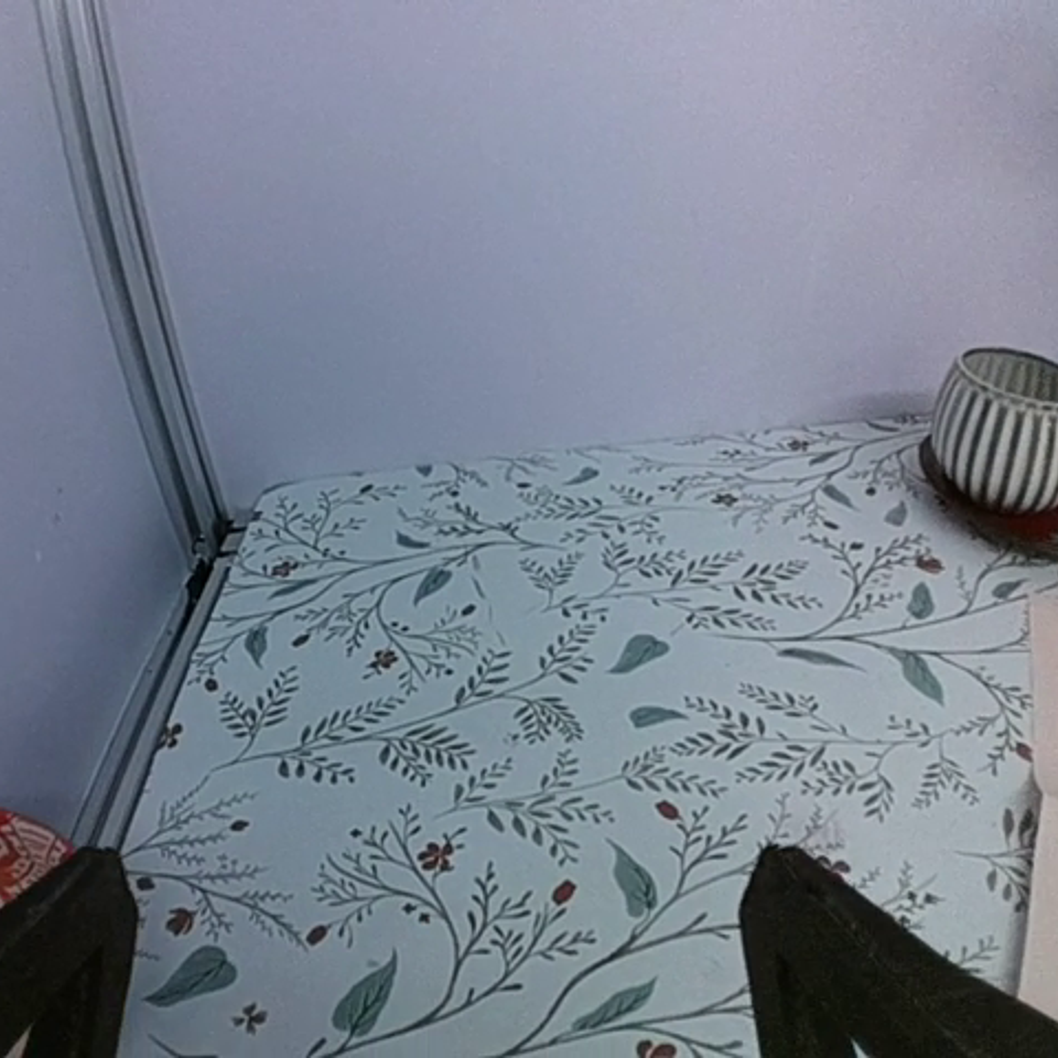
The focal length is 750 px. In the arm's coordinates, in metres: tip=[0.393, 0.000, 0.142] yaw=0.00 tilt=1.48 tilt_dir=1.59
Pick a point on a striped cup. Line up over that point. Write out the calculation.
Striped cup: at (1019, 424)
Spot straight below the gripper: below the image
Gap right in the image ≈ 0.295 m
Gap up in the image ≈ 0.238 m
Image right, in the arm's axes = (cos(yaw), sin(yaw)) = (cos(0.00), sin(0.00)) = (1.000, 0.000)
Image up, in the arm's axes = (-sin(yaw), cos(yaw)) = (0.000, 1.000)
Move = gap right × image right + gap up × image up = 0.295 × (1.000, 0.000) + 0.238 × (0.000, 1.000) = (0.295, 0.238) m
New position = tip + move = (0.393, 0.000) + (0.295, 0.238) = (0.688, 0.238) m
Length of the move = √(0.295² + 0.238²) = 0.379 m
Lined up before the move (within 0.02 m)? 0.379 ≥ 0.02, so no
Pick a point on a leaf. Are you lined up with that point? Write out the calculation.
Leaf: at (206, 970)
Spot straight below the gripper: below the image
Gap right in the image ≈ -0.099 m
Gap up in the image ≈ 0.054 m
Image right, in the arm's axes = (cos(yaw), sin(yaw)) = (cos(0.00), sin(0.00)) = (1.000, 0.000)
Image up, in the arm's axes = (-sin(yaw), cos(yaw)) = (0.000, 1.000)
Move = gap right × image right + gap up × image up = -0.099 × (1.000, 0.000) + 0.054 × (0.000, 1.000) = (-0.099, 0.054) m
New position = tip + move = (0.393, 0.000) + (-0.099, 0.054) = (0.294, 0.054) m
Length of the move = √((-0.099)² + 0.054²) = 0.113 m
Lined up (within 0.02 m)? 0.113 ≥ 0.02, so no
